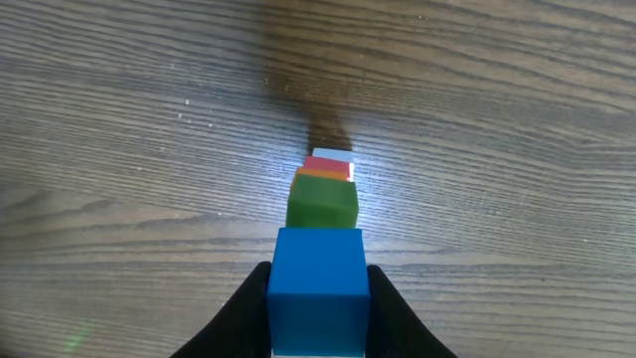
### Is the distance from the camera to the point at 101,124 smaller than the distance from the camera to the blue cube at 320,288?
No.

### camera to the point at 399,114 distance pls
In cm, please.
20.6 centimeters.

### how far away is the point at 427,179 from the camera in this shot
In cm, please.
22.0 centimeters.

